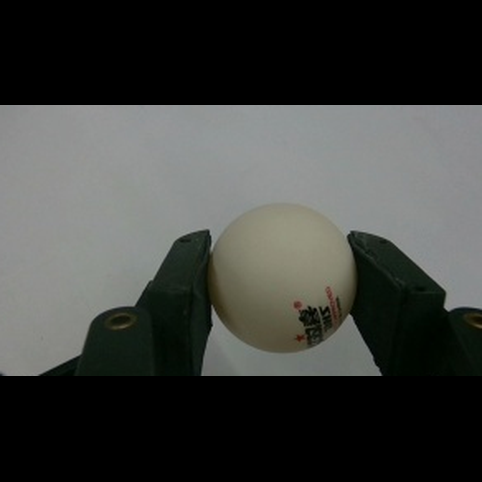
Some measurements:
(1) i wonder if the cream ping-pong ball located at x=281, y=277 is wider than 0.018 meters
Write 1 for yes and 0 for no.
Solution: 1
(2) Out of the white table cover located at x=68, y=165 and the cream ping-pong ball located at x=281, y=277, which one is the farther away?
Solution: the white table cover
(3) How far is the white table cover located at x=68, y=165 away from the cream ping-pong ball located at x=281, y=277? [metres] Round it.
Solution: 0.17 meters
